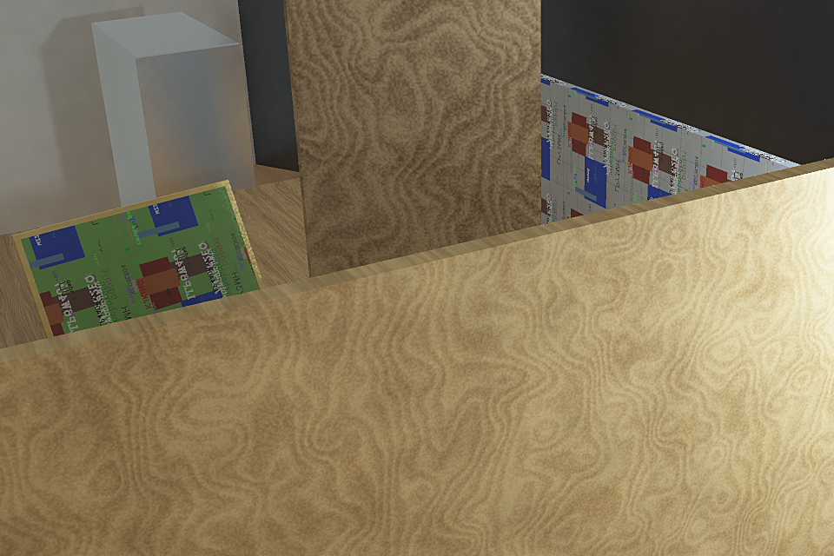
Length of the straight line joining pixel (53, 315) and pixel (360, 400) in cm? Roughly is fine.
=> About 90 cm
Which sits closer to the camera, pixel (312, 150) or pixel (552, 206), in this frame?
=> Pixel (312, 150)
Distance of pixel (552, 295) relative to pixel (151, 469) in cm? Roughly is fine.
=> About 33 cm
Pixel (151, 469) is how far from the camera in cm? Roughly is fine.
=> About 75 cm
